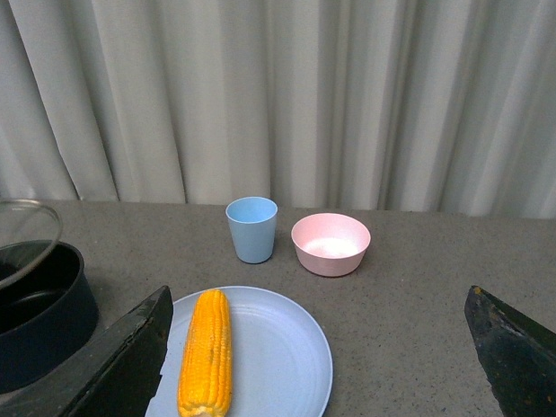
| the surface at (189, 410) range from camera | 0.32 m |
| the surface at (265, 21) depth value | 0.58 m |
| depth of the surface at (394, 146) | 0.68 m |
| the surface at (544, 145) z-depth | 0.63 m |
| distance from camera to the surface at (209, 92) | 0.62 m |
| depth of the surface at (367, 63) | 0.60 m |
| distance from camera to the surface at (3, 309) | 0.48 m |
